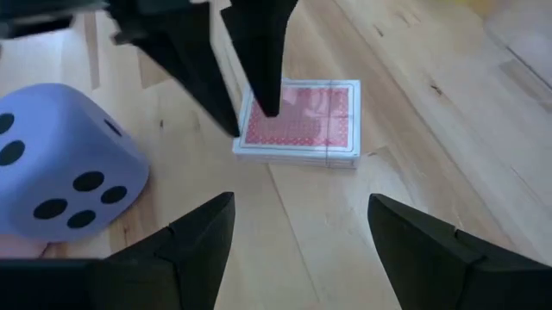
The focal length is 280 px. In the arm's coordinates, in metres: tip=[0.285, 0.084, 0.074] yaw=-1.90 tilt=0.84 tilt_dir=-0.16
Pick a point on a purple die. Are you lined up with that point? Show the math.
Purple die: pixel (60, 164)
Going straight down, the gripper lands at: (315, 242)
Offset right in the image ≈ -0.138 m
Offset up in the image ≈ 0.033 m
Image right, in the arm's axes = (cos(yaw), sin(yaw)) = (cos(-1.90), sin(-1.90)) = (-0.323, -0.946)
Image up, in the arm's axes = (-sin(yaw), cos(yaw)) = (0.946, -0.323)
Move = offset right · image right + offset up · image up = -0.138 · (-0.323, -0.946) + 0.033 · (0.946, -0.323) = (0.076, 0.120) m
Goal = tip + move = (0.285, 0.084) + (0.076, 0.120) = (0.361, 0.204) m
Length of the move = √(0.076² + 0.120²) = 0.142 m
Lined up (within 0.02 m)? 0.142 ≥ 0.02, so no
